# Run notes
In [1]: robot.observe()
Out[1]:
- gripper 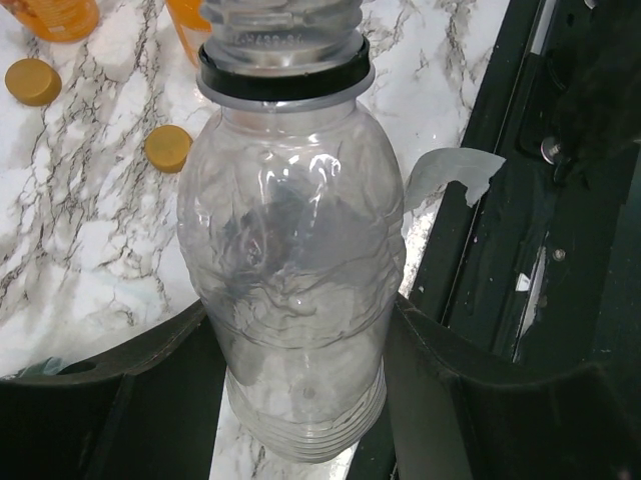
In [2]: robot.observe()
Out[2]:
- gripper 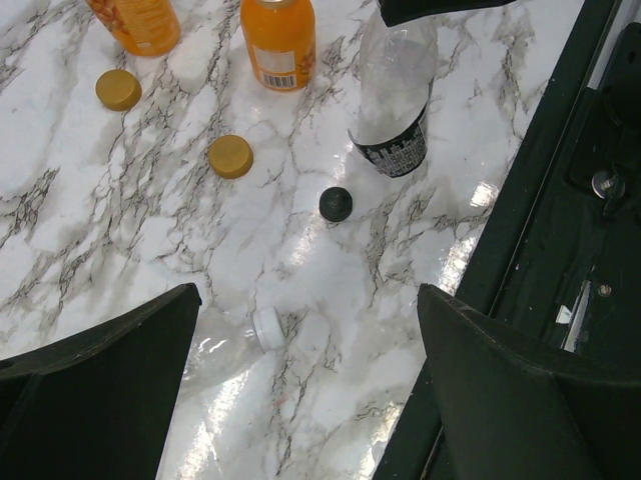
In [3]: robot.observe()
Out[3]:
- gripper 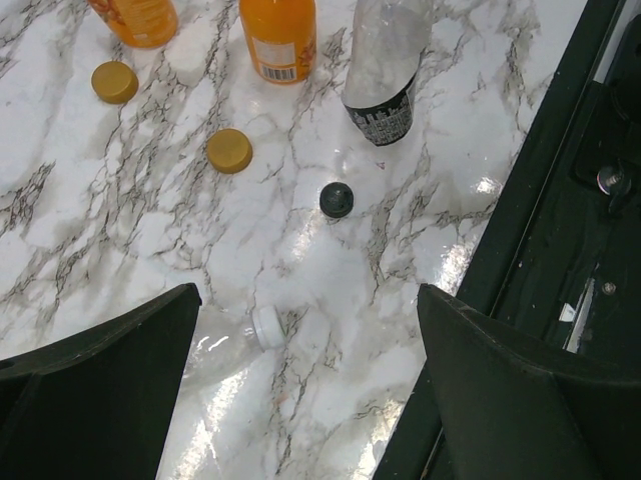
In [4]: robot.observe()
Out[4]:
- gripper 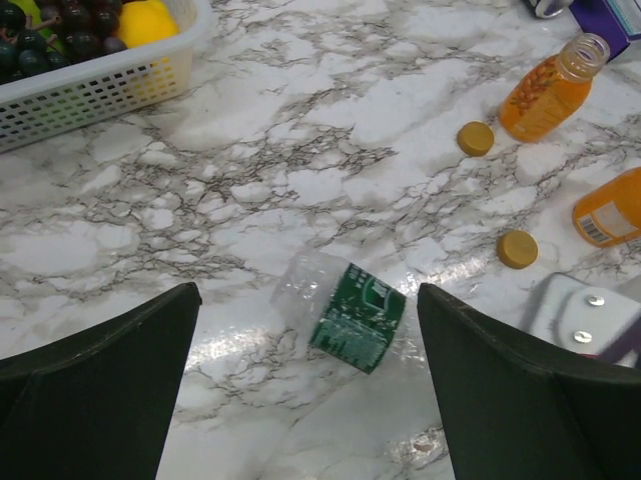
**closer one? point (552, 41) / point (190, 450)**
point (190, 450)

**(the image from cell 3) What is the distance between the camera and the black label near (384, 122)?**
29.8 centimetres

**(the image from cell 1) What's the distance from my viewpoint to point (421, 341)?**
8.9 centimetres

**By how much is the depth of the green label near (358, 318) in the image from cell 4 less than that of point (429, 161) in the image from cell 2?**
8.3 centimetres

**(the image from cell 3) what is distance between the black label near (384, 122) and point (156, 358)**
24.3 centimetres

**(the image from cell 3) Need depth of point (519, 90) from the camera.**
37.7 centimetres

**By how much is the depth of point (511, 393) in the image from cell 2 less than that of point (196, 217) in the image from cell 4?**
30.7 centimetres

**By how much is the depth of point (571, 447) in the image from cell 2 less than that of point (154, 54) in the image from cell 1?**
29.6 centimetres

